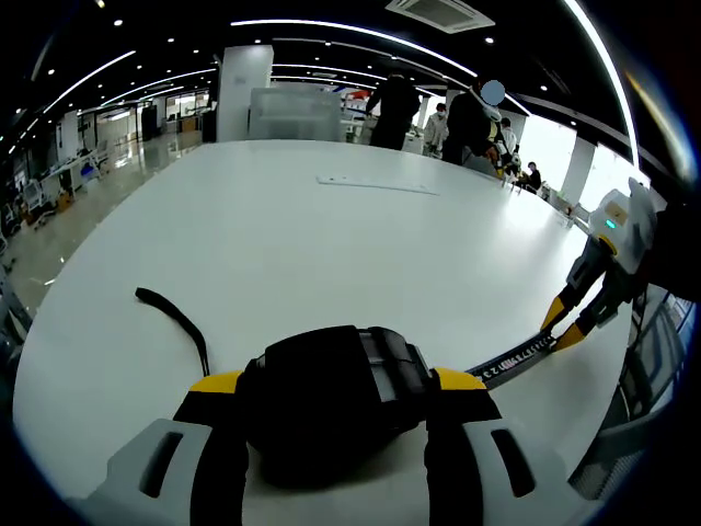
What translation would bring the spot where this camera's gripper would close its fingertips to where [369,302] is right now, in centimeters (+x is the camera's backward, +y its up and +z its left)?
(-10.3, 2.6, -1.9)

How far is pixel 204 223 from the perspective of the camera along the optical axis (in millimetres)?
286

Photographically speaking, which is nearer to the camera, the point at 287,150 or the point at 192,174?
the point at 192,174

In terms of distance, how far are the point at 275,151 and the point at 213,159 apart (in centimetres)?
20.9

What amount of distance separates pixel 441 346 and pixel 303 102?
108.7cm

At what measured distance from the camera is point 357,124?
8.037ft

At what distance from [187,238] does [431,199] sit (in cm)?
48.5

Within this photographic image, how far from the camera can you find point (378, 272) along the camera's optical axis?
0.840 feet

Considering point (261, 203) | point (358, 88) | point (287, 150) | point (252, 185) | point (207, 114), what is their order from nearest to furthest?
point (261, 203) < point (252, 185) < point (287, 150) < point (207, 114) < point (358, 88)

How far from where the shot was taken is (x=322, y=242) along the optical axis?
285mm

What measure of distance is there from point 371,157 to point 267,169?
40.4 centimetres

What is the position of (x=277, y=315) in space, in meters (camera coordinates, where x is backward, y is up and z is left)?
(-0.191, -0.040, 0.058)

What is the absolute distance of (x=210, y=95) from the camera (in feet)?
10.008

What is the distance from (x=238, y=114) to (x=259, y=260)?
4.015 meters

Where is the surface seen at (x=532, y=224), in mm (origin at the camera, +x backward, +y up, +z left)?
(-569, 147, -614)

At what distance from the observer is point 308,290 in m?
0.218

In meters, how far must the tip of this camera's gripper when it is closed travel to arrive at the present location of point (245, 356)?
0.088

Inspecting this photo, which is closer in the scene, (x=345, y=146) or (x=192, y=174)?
(x=192, y=174)

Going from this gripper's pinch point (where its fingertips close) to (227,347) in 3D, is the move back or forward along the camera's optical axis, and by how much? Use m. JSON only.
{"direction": "forward", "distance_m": 0.040}

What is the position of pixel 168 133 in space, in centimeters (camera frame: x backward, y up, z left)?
(-329.6, 297.8, 389.4)

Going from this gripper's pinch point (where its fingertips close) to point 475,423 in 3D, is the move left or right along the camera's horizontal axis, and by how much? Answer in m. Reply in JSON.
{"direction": "right", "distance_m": 0.042}

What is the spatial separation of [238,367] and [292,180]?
0.407m

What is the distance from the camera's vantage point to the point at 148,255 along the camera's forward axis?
216 millimetres

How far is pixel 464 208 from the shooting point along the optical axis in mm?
494

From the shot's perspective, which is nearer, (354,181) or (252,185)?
(252,185)

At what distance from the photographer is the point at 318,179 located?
1.575 feet

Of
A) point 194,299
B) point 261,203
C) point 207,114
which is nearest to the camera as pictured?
point 194,299
